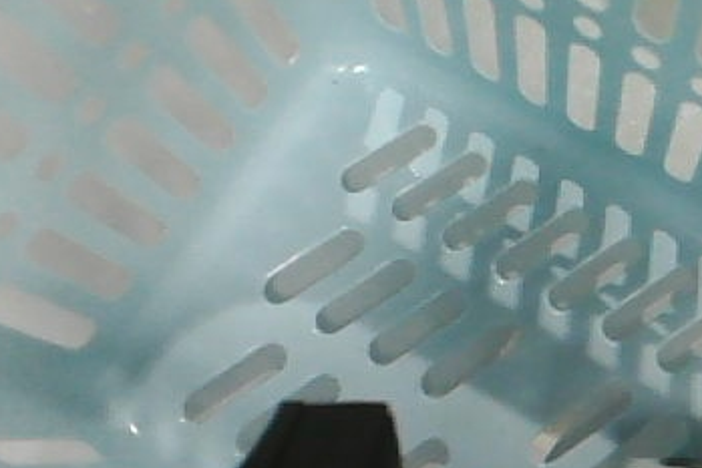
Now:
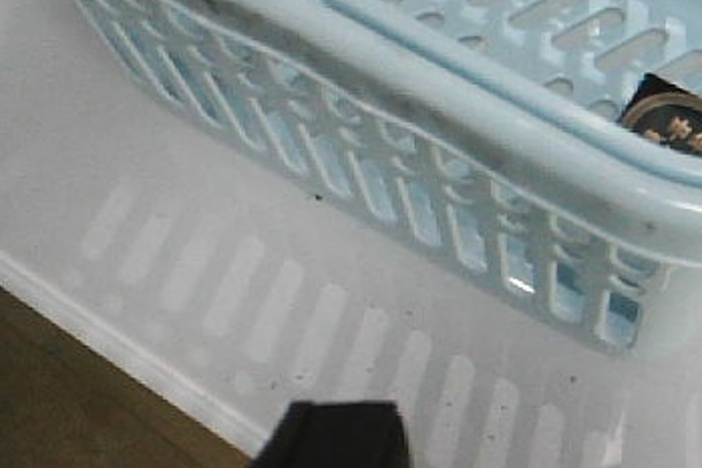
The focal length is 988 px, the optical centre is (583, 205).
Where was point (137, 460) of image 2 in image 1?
hidden
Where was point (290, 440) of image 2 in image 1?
on the gripper
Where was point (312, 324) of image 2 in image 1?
out of view
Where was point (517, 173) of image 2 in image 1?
out of view
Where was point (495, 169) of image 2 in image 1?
out of view
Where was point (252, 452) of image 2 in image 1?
out of view
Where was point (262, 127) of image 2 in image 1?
out of view
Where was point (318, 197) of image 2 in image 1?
out of view
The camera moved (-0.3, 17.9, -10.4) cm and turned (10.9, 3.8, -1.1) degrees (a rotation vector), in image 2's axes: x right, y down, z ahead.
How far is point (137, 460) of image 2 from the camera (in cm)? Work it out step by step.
Match in image 1: hidden, so can't triangulate
Estimated depth ≈ 108.8 cm
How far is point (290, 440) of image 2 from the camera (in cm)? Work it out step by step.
Match in image 1: it moves with the camera, so can't triangulate
Estimated depth ≈ 10.4 cm
